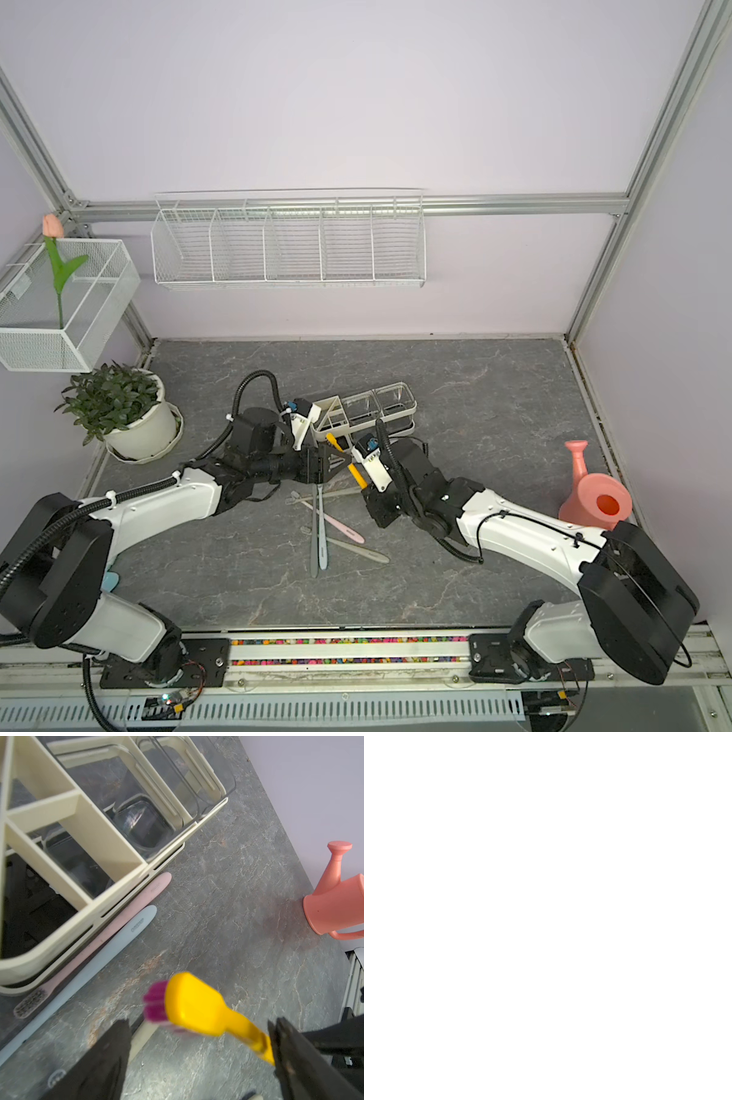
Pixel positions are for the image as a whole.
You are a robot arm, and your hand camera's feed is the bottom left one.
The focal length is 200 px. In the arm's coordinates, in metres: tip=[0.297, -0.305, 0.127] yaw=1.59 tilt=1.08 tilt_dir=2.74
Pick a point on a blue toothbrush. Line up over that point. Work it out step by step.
Blue toothbrush: at (105, 956)
Spot straight below the gripper: (118, 1029)
Offset right in the image ~ -0.022 m
Offset up in the image ~ 0.053 m
Image right, in the arm's axes = (cos(yaw), sin(yaw)) = (cos(1.59), sin(1.59)) = (-0.019, 1.000)
Image up, in the arm's axes = (-sin(yaw), cos(yaw)) = (-1.000, -0.019)
Move = offset right * image right + offset up * image up = -0.022 * (-0.019, 1.000) + 0.053 * (-1.000, -0.019) = (-0.053, -0.023) m
Target = tip + move = (0.297, -0.305) + (-0.053, -0.023) = (0.244, -0.328) m
Length of the move = sqrt((-0.053)**2 + (-0.023)**2) = 0.058 m
Lined up already (within 0.02 m)? 0.058 >= 0.02, so no
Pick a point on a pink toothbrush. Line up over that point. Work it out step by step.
Pink toothbrush: at (123, 915)
Spot straight below the gripper: (118, 1029)
Offset right in the image ~ -0.012 m (as if seen from straight overhead; perspective puts the point's pixel right of the landing spot)
Offset up in the image ~ 0.094 m
Image right, in the arm's axes = (cos(yaw), sin(yaw)) = (cos(1.59), sin(1.59)) = (-0.019, 1.000)
Image up, in the arm's axes = (-sin(yaw), cos(yaw)) = (-1.000, -0.019)
Move = offset right * image right + offset up * image up = -0.012 * (-0.019, 1.000) + 0.094 * (-1.000, -0.019) = (-0.094, -0.014) m
Target = tip + move = (0.297, -0.305) + (-0.094, -0.014) = (0.203, -0.319) m
Length of the move = sqrt((-0.094)**2 + (-0.014)**2) = 0.095 m
Lined up already (within 0.02 m)? 0.095 >= 0.02, so no
